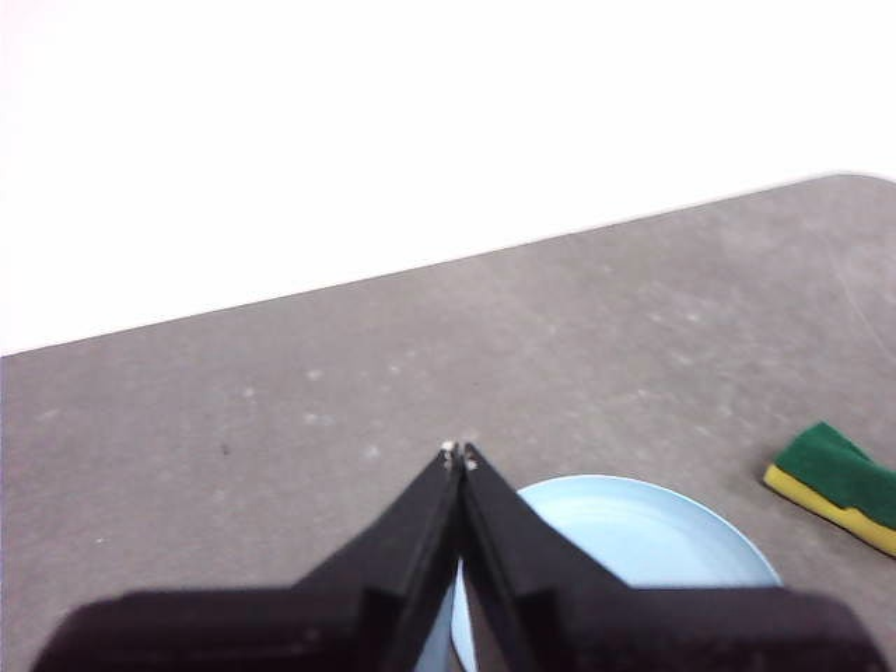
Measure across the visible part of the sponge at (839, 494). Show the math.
Real span ~ 5.4 cm
Endpoints: (827, 518), (863, 453)
Span in the image = sqrt((863 - 827)**2 + (518 - 453)**2) = 74 px
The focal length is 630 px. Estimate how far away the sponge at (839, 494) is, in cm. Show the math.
Depth = focal length * real span / span in the image = 630 * 5.4 / 74 = 46.0 cm
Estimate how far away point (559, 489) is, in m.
0.47
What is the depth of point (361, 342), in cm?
71.1
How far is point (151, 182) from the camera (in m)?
0.70
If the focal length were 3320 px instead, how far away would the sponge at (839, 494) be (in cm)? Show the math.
Depth = focal length * real span / span in the image = 3320 * 5.4 / 74 = 242.3 cm
